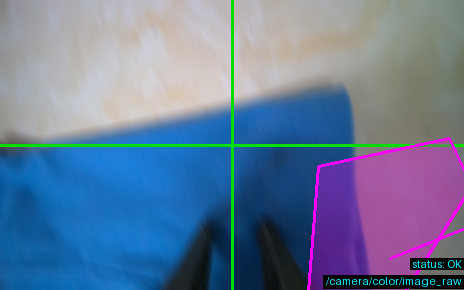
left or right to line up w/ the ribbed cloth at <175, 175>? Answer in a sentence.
With the gripper as reference, the ribbed cloth at <175, 175> sits to the left.
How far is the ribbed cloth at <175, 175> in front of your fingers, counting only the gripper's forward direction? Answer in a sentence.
Only counting the approach direction, the ribbed cloth at <175, 175> is forward of the fingertip plane by 0.022 metres.
